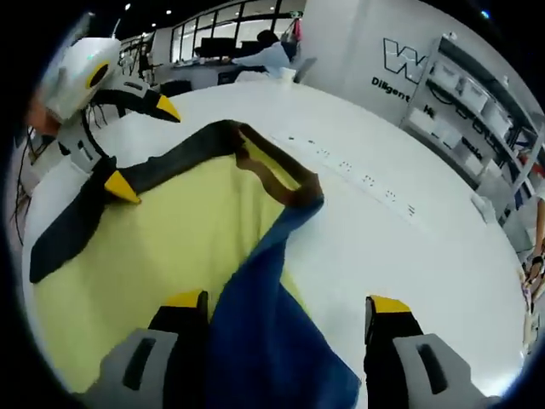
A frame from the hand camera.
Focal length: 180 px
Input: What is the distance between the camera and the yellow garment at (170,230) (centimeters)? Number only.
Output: 14.2
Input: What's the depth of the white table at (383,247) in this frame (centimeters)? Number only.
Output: 17.6
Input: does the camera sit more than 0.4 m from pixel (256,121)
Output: No.
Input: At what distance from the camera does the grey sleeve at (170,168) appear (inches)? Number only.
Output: 7.2
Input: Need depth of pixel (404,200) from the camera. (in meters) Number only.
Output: 0.243
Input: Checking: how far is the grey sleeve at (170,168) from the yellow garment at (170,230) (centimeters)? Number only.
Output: 8.7
